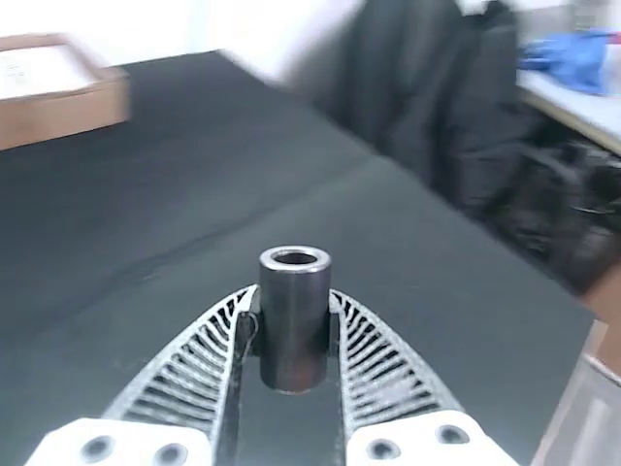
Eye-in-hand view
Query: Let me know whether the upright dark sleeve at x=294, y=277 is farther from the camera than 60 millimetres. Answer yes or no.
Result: Yes.
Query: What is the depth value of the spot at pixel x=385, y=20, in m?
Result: 0.870
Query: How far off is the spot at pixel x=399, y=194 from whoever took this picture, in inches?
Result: 20.1
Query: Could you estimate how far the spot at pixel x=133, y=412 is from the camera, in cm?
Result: 8.3
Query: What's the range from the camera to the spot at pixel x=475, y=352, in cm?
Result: 37.7
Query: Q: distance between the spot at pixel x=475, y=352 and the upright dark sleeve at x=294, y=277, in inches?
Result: 12.3
